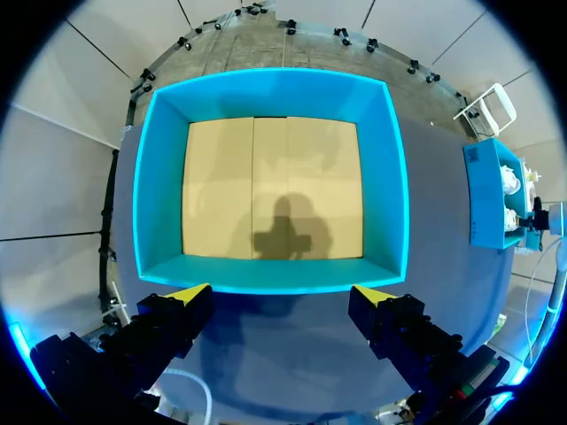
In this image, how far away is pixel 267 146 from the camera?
337 mm

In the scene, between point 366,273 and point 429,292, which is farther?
point 429,292

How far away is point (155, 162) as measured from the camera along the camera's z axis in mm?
242

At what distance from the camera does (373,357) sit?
13.56 inches

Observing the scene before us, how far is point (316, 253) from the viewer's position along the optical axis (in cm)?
33.7

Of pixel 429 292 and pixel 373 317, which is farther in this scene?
pixel 429 292

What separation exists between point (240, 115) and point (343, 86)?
0.670 feet

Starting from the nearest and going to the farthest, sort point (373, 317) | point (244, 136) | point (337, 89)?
point (373, 317)
point (337, 89)
point (244, 136)

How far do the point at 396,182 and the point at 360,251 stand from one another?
0.534 feet

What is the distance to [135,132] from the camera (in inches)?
13.28

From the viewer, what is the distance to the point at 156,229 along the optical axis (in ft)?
0.824

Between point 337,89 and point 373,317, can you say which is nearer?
point 373,317

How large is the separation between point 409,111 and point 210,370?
1993 millimetres

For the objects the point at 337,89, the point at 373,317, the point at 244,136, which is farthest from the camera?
the point at 244,136

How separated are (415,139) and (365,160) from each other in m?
0.195

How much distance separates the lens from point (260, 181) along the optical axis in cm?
33.8

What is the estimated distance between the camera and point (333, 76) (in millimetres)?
209

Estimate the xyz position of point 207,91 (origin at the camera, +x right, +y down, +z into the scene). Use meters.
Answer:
(-0.121, -0.205, 0.239)

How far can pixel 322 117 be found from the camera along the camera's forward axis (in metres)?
0.330

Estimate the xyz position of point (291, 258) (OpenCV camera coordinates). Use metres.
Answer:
(0.018, 0.077, 0.337)

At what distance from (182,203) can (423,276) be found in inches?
22.55

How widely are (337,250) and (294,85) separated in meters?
0.296

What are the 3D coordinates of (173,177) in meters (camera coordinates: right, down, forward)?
(-0.202, -0.073, 0.301)
